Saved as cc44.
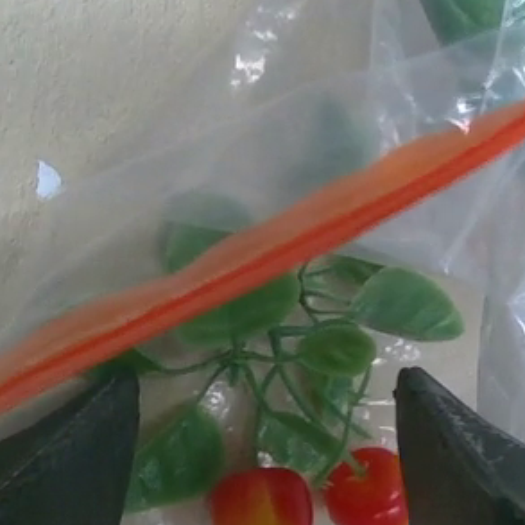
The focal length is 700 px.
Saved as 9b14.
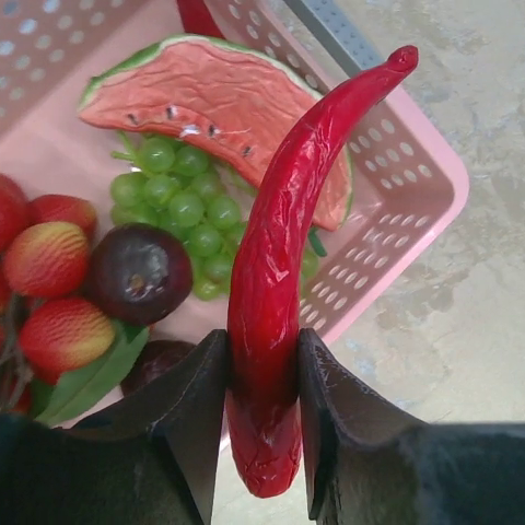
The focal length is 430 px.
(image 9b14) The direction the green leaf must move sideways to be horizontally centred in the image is right.
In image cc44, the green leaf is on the right.
